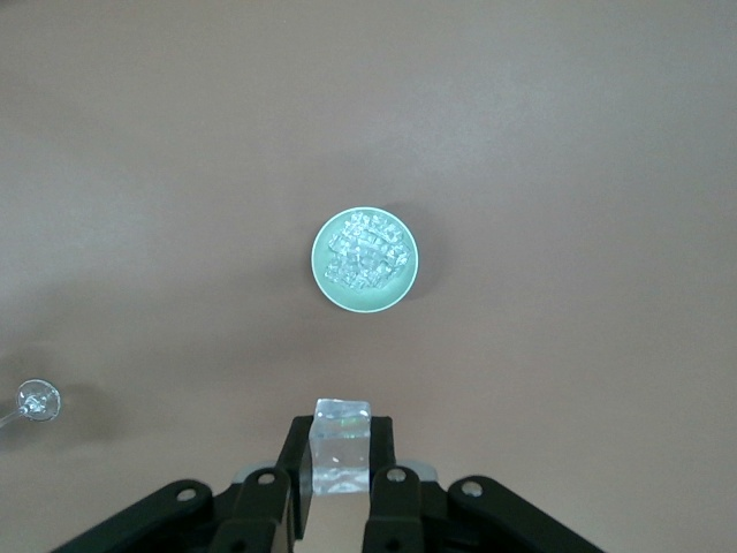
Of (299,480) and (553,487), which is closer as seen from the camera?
(299,480)

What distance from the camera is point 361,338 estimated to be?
64.0 cm

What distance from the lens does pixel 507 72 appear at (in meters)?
0.56

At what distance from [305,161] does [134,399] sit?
449 millimetres

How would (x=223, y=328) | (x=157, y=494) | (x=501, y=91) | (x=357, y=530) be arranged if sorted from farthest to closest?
(x=357, y=530), (x=223, y=328), (x=501, y=91), (x=157, y=494)

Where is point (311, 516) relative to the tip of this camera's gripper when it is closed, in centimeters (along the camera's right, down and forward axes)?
(-8.4, 31.9, 54.0)

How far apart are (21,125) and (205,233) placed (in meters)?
0.29

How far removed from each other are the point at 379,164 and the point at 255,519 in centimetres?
53.5

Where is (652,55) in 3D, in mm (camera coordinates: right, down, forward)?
(347, -275, 545)

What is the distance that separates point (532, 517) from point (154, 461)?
0.75m

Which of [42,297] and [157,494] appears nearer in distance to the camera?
[157,494]

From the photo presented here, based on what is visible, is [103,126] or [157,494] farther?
[103,126]

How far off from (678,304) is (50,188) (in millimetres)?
890

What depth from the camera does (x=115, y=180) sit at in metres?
0.62

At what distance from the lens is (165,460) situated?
2.297 ft

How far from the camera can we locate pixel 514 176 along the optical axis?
22.98 inches

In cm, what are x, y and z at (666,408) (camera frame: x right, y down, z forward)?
(42.4, 18.7, 63.5)

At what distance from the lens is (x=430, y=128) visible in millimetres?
578

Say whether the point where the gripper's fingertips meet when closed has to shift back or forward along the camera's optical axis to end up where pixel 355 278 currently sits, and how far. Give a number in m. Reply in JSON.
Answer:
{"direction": "forward", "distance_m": 0.435}

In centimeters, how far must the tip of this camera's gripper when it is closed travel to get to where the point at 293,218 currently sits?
48.0

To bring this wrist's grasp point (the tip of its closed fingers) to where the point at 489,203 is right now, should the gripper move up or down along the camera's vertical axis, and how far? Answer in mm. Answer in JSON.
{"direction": "up", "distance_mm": 159}

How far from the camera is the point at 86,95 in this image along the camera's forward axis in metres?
0.59

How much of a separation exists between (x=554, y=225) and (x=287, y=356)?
0.42m

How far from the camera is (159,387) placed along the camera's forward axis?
0.68 metres

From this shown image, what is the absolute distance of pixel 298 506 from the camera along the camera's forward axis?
0.13 m

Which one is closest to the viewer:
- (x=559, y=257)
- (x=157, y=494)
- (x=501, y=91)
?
(x=157, y=494)

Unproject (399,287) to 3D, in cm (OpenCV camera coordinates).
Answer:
(3.7, 1.2, 58.8)
